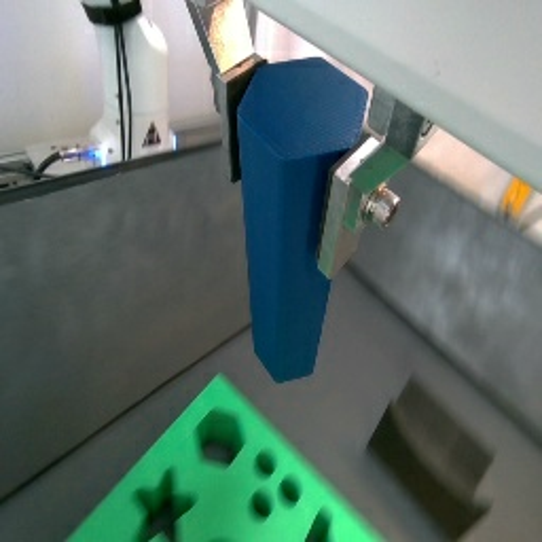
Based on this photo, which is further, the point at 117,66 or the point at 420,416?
the point at 117,66

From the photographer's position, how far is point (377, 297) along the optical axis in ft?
2.050

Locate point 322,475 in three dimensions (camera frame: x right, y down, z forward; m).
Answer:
(0.070, 0.183, 0.399)

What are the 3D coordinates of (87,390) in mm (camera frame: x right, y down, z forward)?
(-199, 99, 370)

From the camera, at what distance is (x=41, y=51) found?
2.406 ft

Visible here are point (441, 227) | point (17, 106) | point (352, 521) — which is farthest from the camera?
point (17, 106)

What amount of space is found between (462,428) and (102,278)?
47.8cm

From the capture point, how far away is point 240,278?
506 millimetres

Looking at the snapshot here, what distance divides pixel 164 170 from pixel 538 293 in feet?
1.946

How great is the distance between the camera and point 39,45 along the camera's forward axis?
72.7 cm

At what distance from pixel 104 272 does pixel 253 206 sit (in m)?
0.308

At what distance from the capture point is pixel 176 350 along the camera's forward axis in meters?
0.438

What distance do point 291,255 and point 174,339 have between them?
33.0 centimetres

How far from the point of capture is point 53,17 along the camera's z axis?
0.728 m

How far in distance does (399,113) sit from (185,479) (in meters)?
0.310

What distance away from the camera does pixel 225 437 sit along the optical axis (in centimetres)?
39.1

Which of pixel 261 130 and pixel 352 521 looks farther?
pixel 352 521

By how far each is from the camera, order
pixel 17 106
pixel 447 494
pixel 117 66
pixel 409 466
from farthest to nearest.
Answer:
pixel 17 106 → pixel 117 66 → pixel 409 466 → pixel 447 494

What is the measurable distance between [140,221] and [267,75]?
327mm

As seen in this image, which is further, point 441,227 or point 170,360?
point 441,227

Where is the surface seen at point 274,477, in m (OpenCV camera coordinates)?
(0.010, 0.155, 0.335)

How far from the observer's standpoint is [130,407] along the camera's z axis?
1.311ft

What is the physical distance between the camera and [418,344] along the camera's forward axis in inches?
22.42
